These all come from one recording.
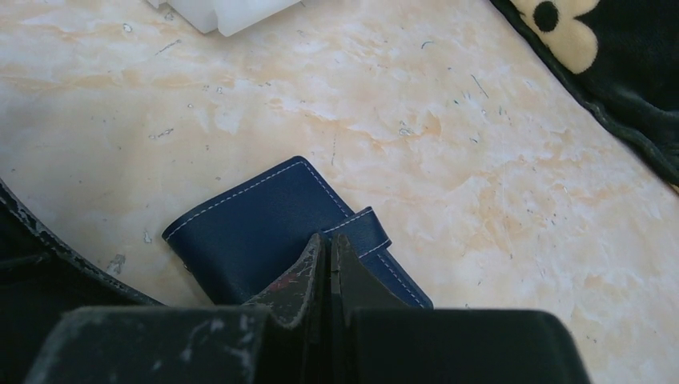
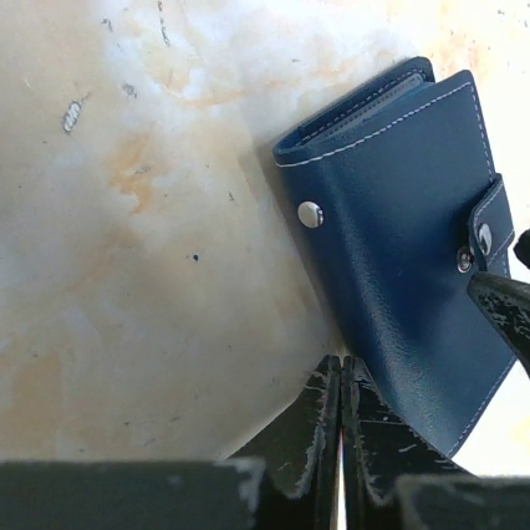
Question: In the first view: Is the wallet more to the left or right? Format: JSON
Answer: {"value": "left"}

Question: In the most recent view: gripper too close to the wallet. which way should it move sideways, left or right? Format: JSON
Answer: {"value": "left"}

